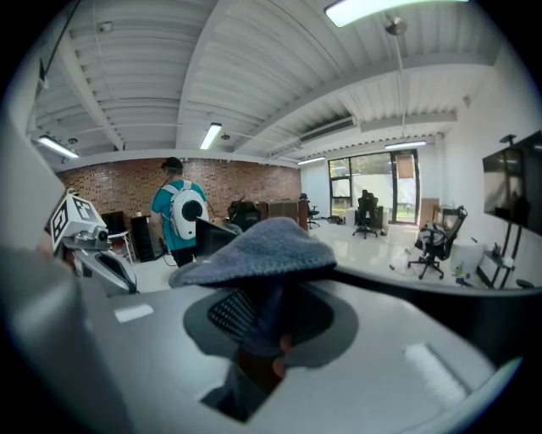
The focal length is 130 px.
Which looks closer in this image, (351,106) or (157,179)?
(351,106)

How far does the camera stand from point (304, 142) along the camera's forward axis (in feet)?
10.076

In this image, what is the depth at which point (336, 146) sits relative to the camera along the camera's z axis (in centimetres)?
411.9

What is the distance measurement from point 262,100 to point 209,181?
2.541 metres

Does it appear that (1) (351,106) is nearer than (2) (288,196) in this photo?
Yes

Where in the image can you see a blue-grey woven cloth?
(258, 247)

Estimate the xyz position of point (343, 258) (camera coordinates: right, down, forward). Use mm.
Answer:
(1294, 868, 2113)

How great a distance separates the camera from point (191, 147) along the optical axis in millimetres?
2960

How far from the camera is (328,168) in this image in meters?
5.085

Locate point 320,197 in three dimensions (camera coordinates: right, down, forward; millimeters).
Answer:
(2118, -644, 5533)

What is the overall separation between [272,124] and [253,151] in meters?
2.001

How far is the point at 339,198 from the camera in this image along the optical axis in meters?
5.031

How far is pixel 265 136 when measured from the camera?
3.263 m

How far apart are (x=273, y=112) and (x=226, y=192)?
2558mm

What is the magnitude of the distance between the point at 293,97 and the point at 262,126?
101.0 cm

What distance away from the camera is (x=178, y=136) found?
7.378 ft

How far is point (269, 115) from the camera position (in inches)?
90.44

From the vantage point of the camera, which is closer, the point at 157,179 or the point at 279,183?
the point at 157,179
